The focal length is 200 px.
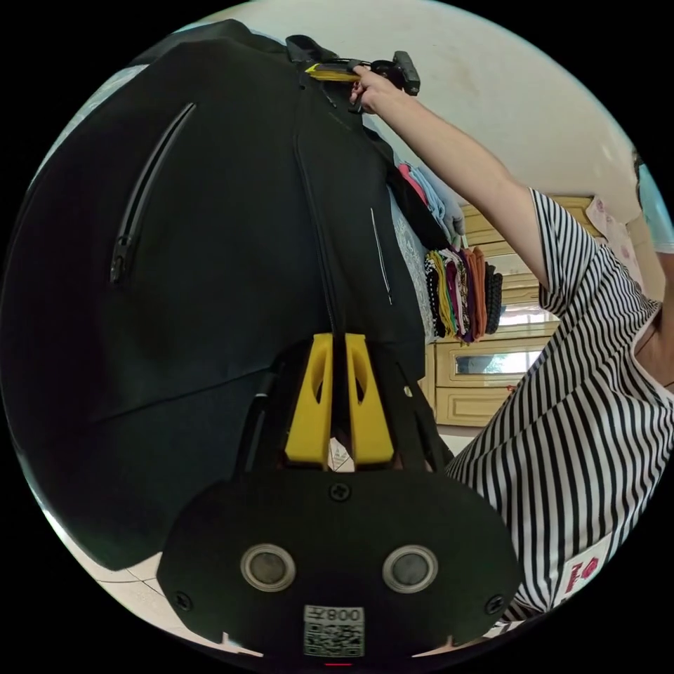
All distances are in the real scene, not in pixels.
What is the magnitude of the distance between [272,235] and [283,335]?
7.6 centimetres

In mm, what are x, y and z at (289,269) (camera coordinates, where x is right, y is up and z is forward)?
(-37, 56, 137)

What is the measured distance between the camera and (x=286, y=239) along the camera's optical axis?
0.447 ft

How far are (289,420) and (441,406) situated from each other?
1.530 m

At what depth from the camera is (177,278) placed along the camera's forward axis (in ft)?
0.239

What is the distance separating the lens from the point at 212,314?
8.7cm

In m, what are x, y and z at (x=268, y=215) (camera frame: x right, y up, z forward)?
(-0.054, 0.098, 0.125)

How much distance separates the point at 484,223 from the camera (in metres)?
0.928

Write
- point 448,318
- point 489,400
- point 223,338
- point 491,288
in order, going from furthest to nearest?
point 489,400
point 491,288
point 448,318
point 223,338

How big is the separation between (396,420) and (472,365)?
1.408m

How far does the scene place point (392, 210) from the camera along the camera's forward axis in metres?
0.396

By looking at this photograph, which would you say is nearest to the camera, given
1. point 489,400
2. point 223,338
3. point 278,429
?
point 278,429

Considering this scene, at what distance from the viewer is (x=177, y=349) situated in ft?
0.235

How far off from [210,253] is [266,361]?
7.1 centimetres

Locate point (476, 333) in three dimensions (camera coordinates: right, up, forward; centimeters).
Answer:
(46.5, 4.0, 57.4)

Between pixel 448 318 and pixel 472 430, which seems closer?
pixel 448 318

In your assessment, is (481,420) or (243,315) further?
(481,420)

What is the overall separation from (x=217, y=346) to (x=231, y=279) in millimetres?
39

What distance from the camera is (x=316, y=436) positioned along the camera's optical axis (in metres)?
0.067

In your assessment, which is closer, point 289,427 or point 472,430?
point 289,427

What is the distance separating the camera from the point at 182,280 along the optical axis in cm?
7.5

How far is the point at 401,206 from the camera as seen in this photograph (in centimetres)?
44.1

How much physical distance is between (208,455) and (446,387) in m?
1.489
